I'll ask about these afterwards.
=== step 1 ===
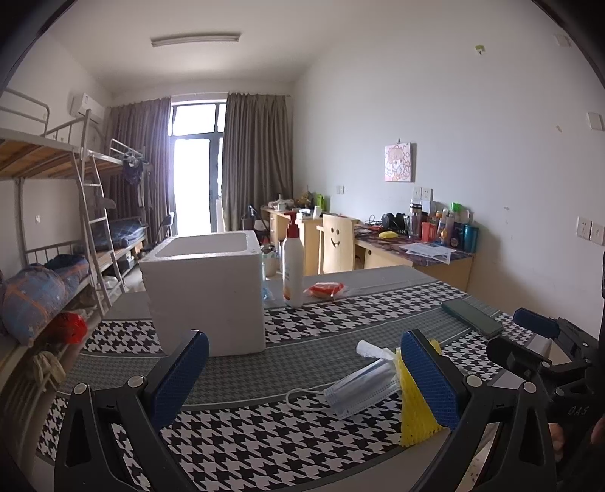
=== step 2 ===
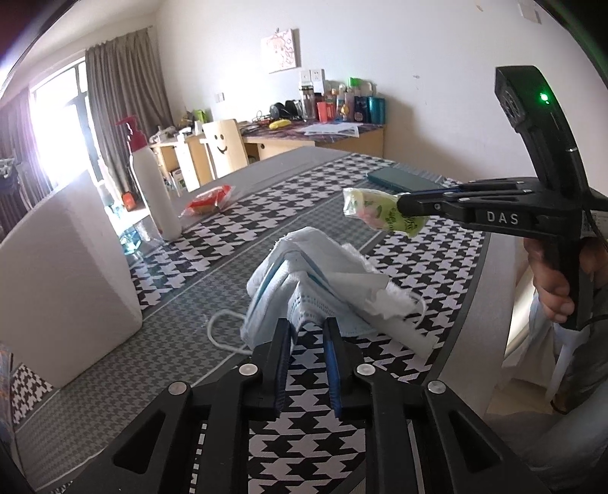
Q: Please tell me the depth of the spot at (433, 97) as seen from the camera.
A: 0.76 meters.
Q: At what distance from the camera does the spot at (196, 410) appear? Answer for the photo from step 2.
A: 0.06 meters.
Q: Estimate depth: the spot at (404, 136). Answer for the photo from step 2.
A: 0.99 meters.
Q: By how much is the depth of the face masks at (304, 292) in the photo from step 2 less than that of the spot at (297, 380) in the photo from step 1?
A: 0.17 meters.
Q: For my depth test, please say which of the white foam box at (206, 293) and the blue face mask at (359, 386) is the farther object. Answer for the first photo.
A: The white foam box.
